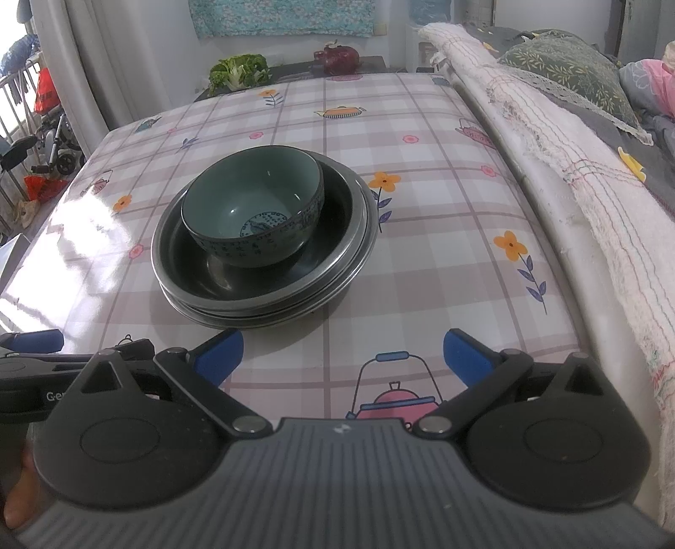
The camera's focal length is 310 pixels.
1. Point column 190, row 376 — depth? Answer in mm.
69 millimeters.
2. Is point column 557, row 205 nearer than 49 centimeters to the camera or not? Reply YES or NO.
YES.
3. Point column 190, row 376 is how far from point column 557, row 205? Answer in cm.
34 centimeters.
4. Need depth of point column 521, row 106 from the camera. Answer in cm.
35 centimeters.
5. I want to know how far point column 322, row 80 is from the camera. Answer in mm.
571 millimeters.
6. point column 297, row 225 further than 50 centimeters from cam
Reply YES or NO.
NO.
